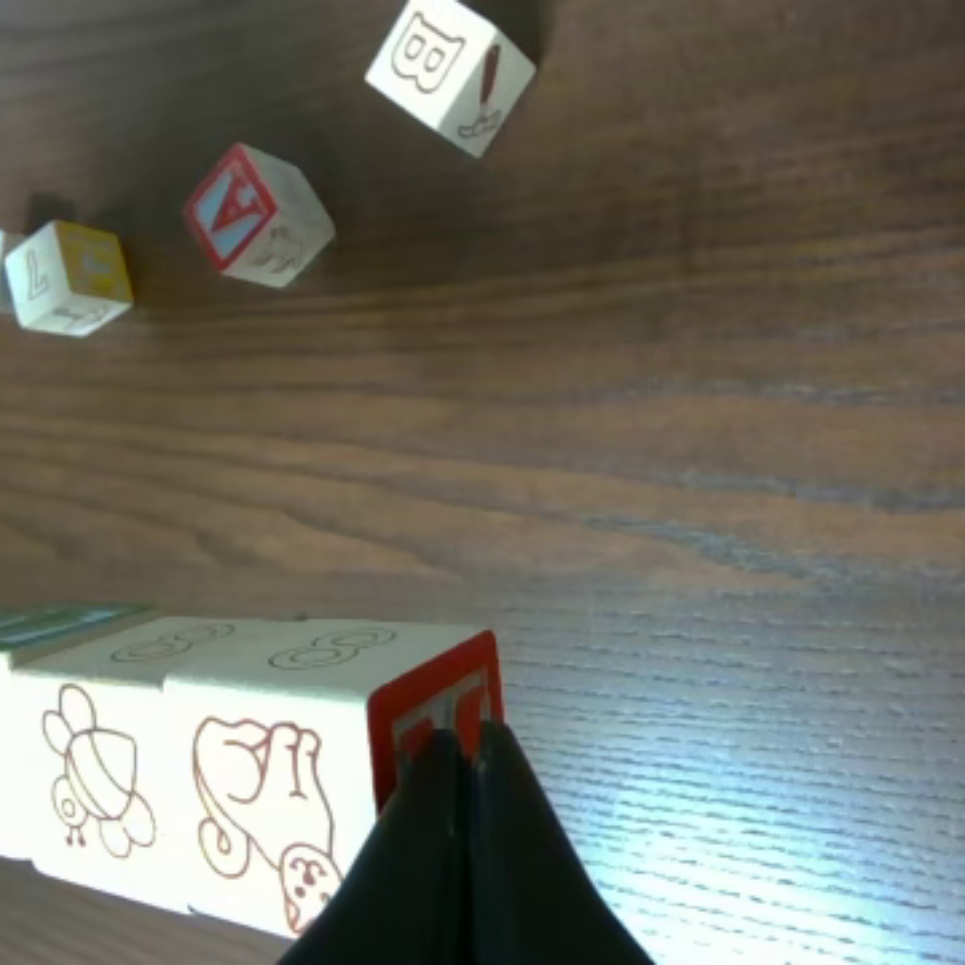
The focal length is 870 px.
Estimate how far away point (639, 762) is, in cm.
24.2
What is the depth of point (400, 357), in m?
0.276
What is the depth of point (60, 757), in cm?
11.3
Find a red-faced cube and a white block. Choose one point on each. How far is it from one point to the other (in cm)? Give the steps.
Red-faced cube: at (258, 223), depth ≈ 26.3 cm
White block: at (68, 280), depth ≈ 30.6 cm
Gap across the image ≈ 7.7 cm
Depth gap = 30.6 - 26.3 = 4.3 cm
Distance = √(gap across the image² + depth gap²) = √(7.7² + 4.3²) = 8.8 cm
